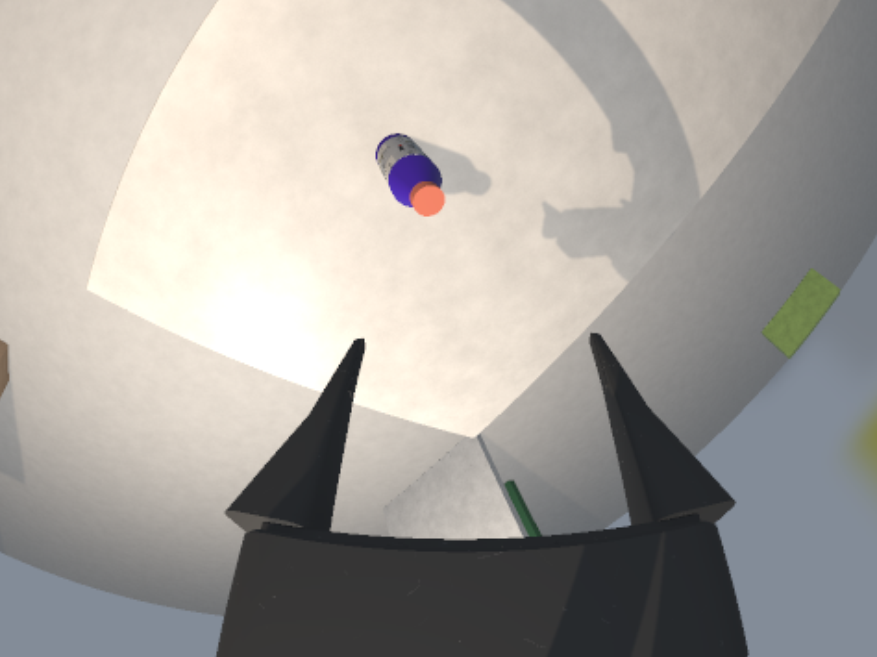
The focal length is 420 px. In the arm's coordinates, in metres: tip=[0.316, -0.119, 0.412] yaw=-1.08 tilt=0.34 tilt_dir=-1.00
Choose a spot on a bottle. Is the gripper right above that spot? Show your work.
Bottle: pixel (411, 174)
Where the gripper would land: (358, 119)
Error right in the image ≈ 0.034 m
Error up in the image ≈ -0.035 m
Image right, in the arm's axes = (cos(yaw), sin(yaw)) = (cos(-1.08), sin(-1.08)) = (0.471, -0.882)
Image up, in the arm's axes = (-sin(yaw), cos(yaw)) = (0.882, 0.471)
Move = error right × image right + error up × image up = 0.034 × (0.471, -0.882) + (-0.035) × (0.882, 0.471) = (-0.015, -0.046) m
Target = tip + move = (0.316, -0.119) + (-0.015, -0.046) = (0.301, -0.165) m
Distance to move = √((-0.015)² + (-0.046)²) = 0.048 m
Lined up (within 0.02 m)? 0.048 ≥ 0.02, so no
